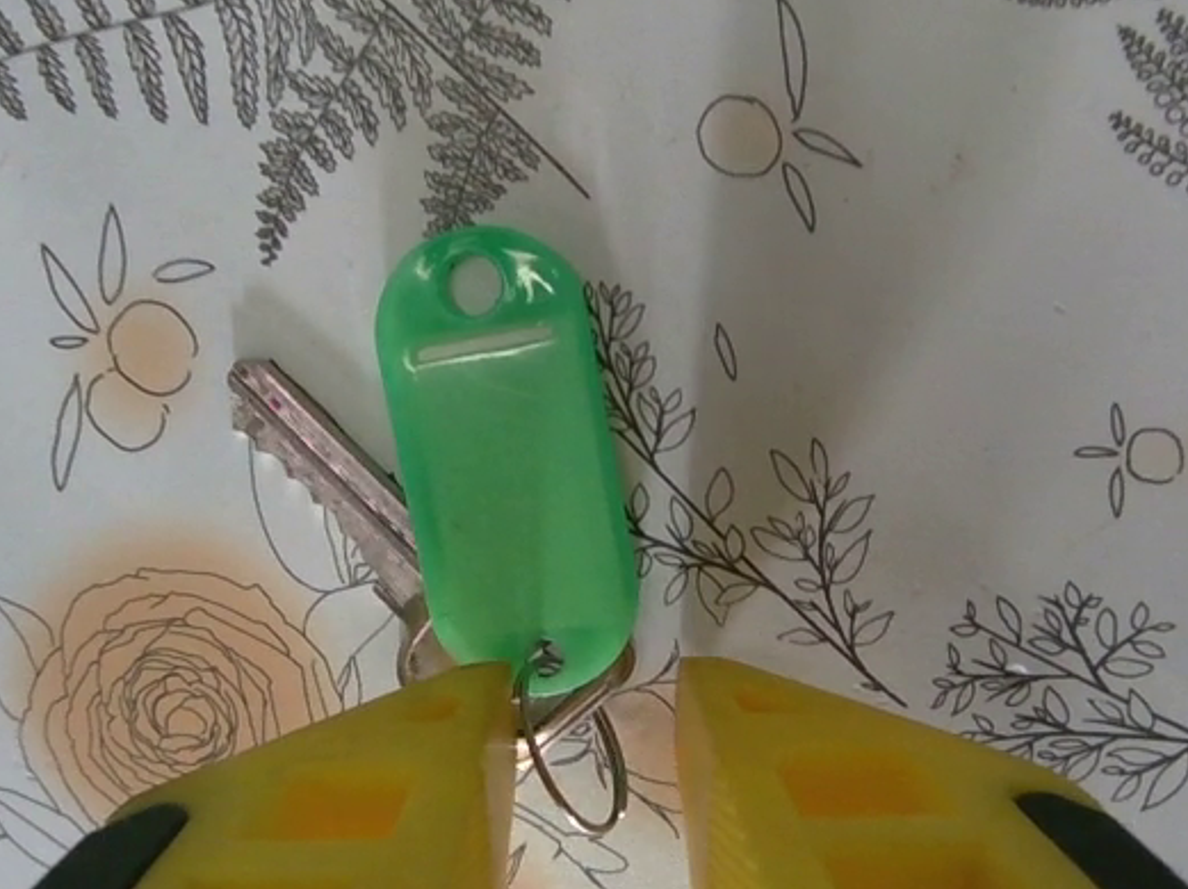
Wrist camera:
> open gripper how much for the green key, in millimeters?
The green key: about 22 millimetres.
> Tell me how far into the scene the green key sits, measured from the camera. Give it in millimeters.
It's 89 millimetres away.
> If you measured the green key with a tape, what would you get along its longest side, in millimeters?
close to 49 millimetres
